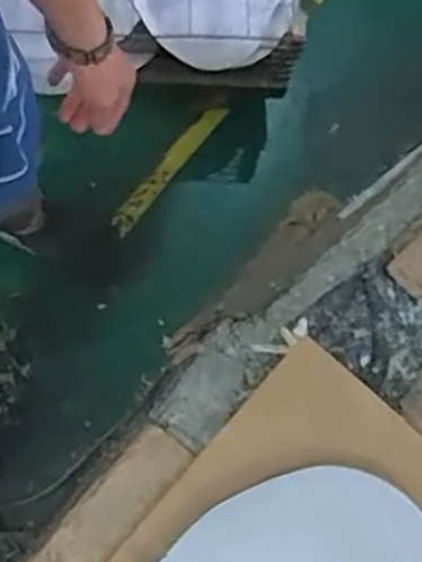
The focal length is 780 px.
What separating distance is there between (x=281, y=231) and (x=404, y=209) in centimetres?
79.3

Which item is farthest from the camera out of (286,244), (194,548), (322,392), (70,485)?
(286,244)

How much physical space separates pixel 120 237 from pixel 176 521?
0.90 meters

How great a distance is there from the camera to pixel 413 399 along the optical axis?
2.425 feet

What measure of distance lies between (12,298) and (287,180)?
23.35 inches

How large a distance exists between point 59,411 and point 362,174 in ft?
2.50

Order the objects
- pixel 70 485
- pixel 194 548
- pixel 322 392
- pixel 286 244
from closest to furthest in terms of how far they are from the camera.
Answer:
pixel 194 548
pixel 322 392
pixel 70 485
pixel 286 244

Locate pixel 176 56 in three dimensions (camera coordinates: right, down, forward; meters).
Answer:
(-0.062, -0.400, 1.387)

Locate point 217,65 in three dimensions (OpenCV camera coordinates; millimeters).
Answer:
(10, -385, 1397)

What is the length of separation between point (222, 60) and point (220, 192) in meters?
0.27

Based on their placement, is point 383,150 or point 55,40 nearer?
point 55,40

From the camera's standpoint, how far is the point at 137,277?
149.1 centimetres

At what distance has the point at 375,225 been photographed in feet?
2.64

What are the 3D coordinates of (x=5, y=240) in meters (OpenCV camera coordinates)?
(-0.387, -0.075, 1.436)

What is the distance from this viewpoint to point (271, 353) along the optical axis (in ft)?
2.46

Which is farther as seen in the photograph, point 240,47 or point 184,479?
point 240,47

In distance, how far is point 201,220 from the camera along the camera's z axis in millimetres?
1544

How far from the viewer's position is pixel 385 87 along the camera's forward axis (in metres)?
1.66

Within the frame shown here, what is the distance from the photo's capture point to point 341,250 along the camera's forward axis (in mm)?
798

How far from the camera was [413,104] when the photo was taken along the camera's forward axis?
166.6 cm

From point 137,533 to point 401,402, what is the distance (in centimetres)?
27.3

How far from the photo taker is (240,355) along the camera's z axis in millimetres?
754

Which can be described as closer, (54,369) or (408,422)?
(408,422)
